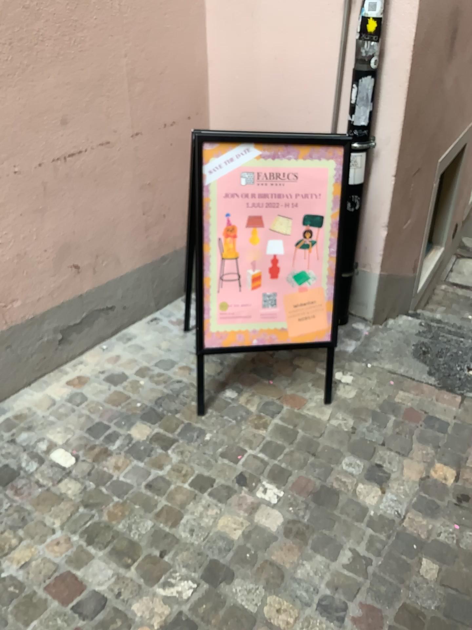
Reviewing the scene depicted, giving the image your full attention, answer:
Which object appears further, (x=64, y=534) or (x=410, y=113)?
(x=410, y=113)

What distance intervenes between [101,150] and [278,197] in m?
0.83

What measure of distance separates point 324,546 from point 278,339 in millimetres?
849

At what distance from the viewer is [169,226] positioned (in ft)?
9.63

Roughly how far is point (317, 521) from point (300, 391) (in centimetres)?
75

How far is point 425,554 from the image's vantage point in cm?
173

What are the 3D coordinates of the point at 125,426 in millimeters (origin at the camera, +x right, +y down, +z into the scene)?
(-451, 483, 2180)

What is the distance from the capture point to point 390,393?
252 centimetres

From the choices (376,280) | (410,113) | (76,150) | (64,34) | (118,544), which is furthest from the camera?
(376,280)

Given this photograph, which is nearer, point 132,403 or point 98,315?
point 132,403

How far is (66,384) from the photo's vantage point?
2389 millimetres

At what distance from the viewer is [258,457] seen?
206cm

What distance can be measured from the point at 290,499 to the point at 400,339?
1417mm

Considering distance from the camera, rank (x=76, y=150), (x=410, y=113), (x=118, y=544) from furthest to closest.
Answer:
(x=410, y=113) → (x=76, y=150) → (x=118, y=544)

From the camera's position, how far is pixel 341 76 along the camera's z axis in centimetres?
248

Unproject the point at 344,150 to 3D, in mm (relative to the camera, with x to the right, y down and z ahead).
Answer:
(498, -720, 2418)

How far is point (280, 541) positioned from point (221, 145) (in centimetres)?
145

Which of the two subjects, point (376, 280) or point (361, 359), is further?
point (376, 280)

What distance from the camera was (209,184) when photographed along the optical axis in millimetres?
2086

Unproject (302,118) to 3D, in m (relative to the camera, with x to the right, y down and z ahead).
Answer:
(0.34, -0.97, 2.69)

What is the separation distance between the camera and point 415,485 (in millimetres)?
2002

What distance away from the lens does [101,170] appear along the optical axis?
2.38m

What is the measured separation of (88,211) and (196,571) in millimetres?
1548
